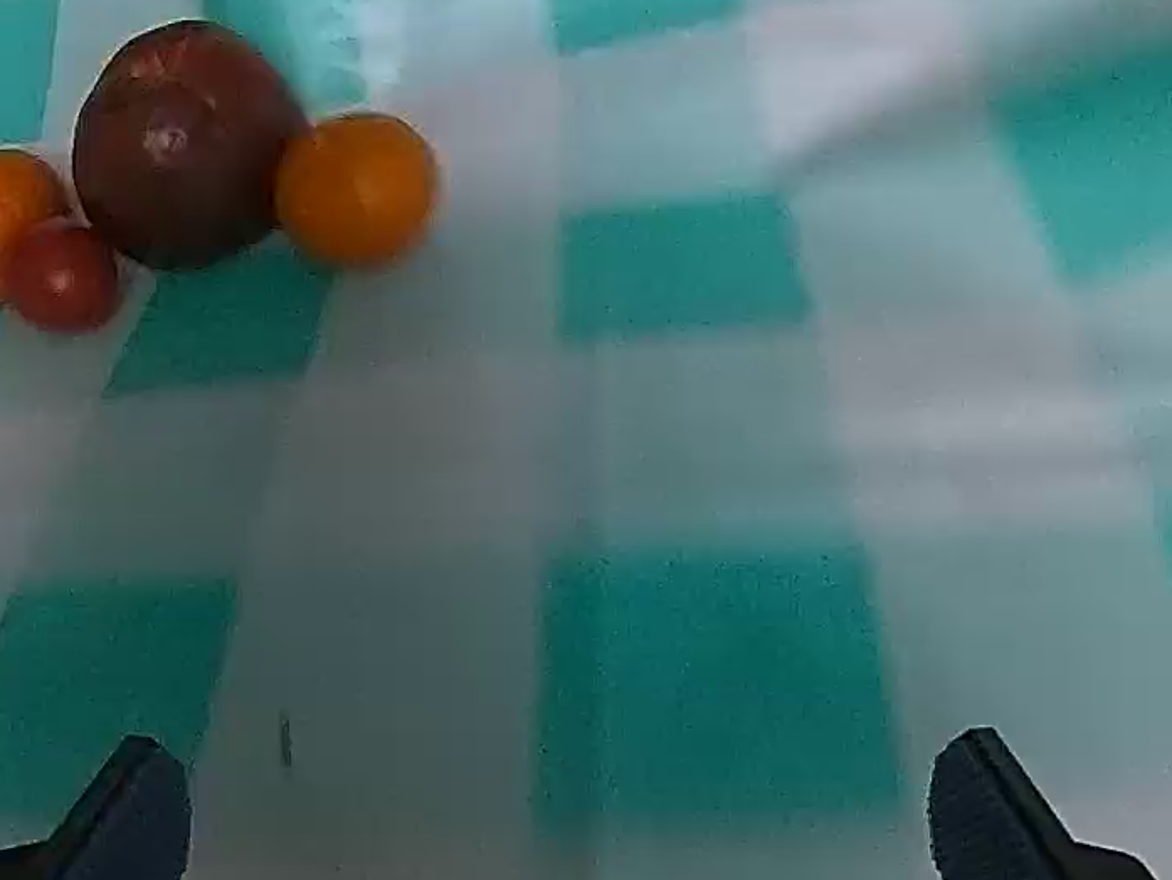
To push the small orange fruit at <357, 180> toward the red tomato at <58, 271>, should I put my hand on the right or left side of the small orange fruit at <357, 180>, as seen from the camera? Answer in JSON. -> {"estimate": "right"}
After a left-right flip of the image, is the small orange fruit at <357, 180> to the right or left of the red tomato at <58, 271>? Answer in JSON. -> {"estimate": "left"}
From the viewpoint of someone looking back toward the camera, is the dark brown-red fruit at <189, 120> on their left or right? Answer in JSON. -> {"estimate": "right"}
